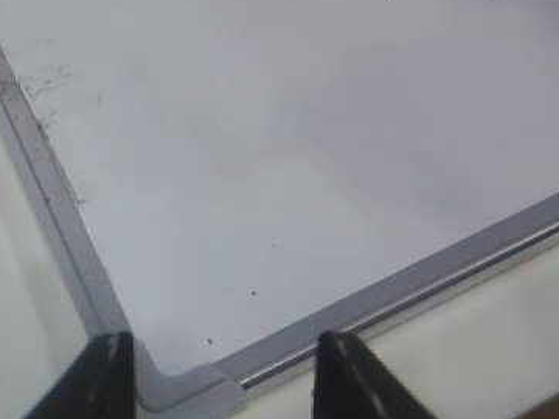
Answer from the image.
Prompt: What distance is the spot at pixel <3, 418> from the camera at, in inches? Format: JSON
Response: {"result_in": 11.8}

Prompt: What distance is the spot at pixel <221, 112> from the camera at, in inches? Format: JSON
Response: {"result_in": 14.5}

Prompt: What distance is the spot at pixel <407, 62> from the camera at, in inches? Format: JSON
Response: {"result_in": 15.2}

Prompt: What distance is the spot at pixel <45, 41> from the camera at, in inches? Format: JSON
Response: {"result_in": 15.3}

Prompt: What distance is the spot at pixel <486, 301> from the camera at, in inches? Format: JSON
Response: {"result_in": 13.1}

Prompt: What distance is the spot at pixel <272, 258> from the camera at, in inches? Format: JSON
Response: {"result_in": 13.1}

